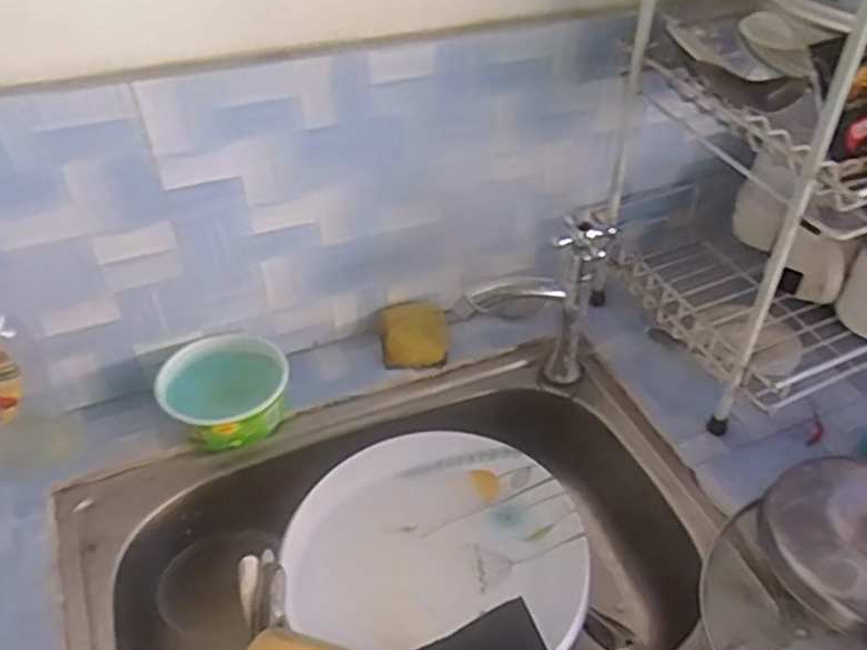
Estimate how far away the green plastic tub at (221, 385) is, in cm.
70.5
